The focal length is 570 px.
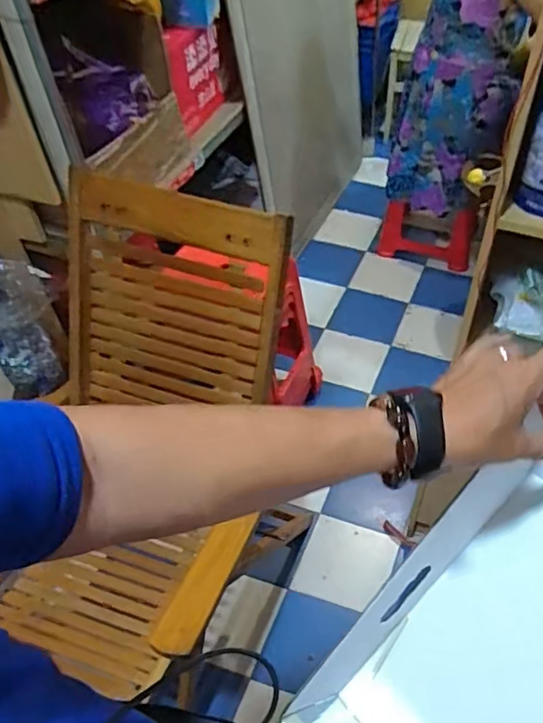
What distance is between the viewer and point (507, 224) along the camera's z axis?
3.203 feet

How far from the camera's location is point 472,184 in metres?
1.792

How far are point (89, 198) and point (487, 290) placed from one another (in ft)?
2.509

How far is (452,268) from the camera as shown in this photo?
2242 millimetres

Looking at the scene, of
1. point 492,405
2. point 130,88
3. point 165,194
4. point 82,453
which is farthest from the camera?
point 130,88

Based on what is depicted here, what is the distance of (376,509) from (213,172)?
3.717 ft

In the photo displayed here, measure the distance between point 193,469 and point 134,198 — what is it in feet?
3.071

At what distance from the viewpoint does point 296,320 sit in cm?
164.5

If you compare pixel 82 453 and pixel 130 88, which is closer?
pixel 82 453

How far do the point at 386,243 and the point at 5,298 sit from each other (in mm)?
1425

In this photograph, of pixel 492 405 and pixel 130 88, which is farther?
pixel 130 88

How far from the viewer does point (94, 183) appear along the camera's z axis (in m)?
1.200

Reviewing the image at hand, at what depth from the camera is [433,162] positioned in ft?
6.828

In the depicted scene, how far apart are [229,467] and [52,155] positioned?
111.9 centimetres

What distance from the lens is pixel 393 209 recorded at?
7.408 ft

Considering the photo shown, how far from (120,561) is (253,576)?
364mm

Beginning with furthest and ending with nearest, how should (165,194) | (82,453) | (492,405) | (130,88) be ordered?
(130,88), (165,194), (492,405), (82,453)

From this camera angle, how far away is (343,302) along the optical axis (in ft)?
7.277

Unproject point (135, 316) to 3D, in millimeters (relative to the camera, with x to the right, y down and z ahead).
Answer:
(-264, -70, 1254)

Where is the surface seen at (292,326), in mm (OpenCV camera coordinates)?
(72, -74, 1645)

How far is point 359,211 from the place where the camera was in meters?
2.553

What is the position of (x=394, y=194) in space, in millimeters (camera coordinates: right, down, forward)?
(464, -566, 2215)
